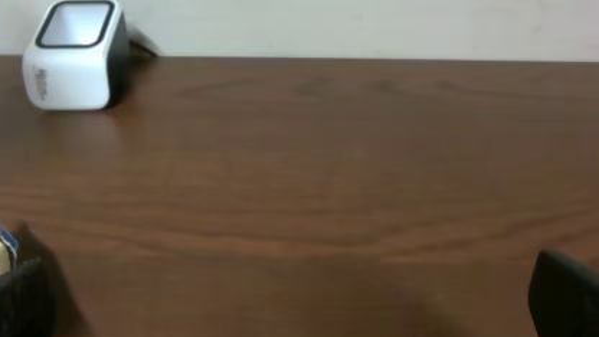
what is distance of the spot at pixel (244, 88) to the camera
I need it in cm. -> 52.8 centimetres.
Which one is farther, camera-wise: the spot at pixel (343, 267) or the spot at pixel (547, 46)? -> The spot at pixel (547, 46).
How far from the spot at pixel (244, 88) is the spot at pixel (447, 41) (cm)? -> 26.4 centimetres.
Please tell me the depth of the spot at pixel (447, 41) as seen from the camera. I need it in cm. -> 58.2 centimetres.
